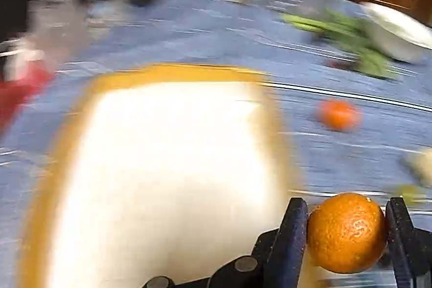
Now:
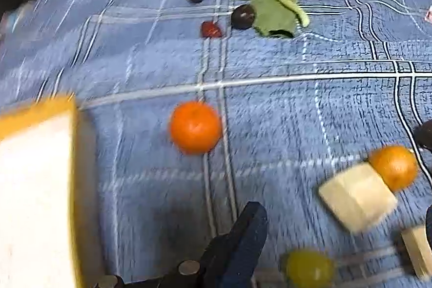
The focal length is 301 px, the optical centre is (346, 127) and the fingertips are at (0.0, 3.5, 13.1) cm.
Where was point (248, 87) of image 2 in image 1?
[363, 100]
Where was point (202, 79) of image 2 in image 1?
[333, 89]
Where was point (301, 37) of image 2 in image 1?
[390, 82]
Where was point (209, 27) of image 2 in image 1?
[329, 62]
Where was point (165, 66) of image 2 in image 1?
[307, 76]
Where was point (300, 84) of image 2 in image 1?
[392, 106]
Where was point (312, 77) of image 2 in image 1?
[400, 104]
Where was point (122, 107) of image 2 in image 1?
[279, 91]
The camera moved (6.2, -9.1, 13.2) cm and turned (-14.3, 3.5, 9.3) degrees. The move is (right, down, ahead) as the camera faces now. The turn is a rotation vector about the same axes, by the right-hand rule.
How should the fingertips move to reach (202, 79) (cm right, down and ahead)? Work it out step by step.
Same point in image 1: (333, 89)
Lens distortion: too large to triangulate
Depth by eye: about 20.8 cm
Right of the camera: about -11.0 cm
Down from the camera: about -3.7 cm
From the fingertips = (right, down, depth) - fingertips = (-11.0, -3.7, 20.8) - (0.0, 3.5, 13.1) = (-11.0, -7.2, 7.7) cm
Would the fingertips close on that exact spot? no
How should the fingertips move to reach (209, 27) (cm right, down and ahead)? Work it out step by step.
Same point in image 1: (329, 62)
Lens distortion: too large to triangulate
Depth by eye: about 25.0 cm
Right of the camera: about -12.9 cm
Down from the camera: about -9.4 cm
From the fingertips = (right, down, depth) - fingertips = (-12.9, -9.4, 25.0) - (0.0, 3.5, 13.1) = (-12.9, -12.9, 11.9) cm
Would the fingertips close on that exact spot? no
